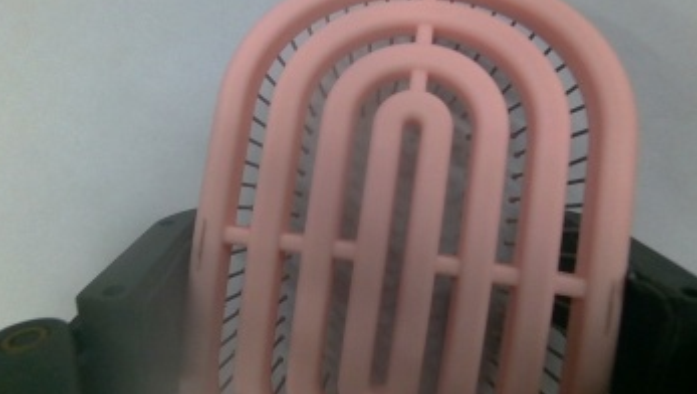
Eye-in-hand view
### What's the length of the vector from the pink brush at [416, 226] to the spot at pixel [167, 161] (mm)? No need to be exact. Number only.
79

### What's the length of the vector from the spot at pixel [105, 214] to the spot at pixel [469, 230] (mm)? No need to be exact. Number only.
100

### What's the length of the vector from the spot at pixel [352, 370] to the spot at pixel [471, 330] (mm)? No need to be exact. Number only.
19

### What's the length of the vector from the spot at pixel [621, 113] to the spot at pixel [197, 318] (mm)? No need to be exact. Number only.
74

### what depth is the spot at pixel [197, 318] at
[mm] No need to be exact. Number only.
73

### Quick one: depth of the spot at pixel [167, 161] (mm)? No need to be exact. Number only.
118

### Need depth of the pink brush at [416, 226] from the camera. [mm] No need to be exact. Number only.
69

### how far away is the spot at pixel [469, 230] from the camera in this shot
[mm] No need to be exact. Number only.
68

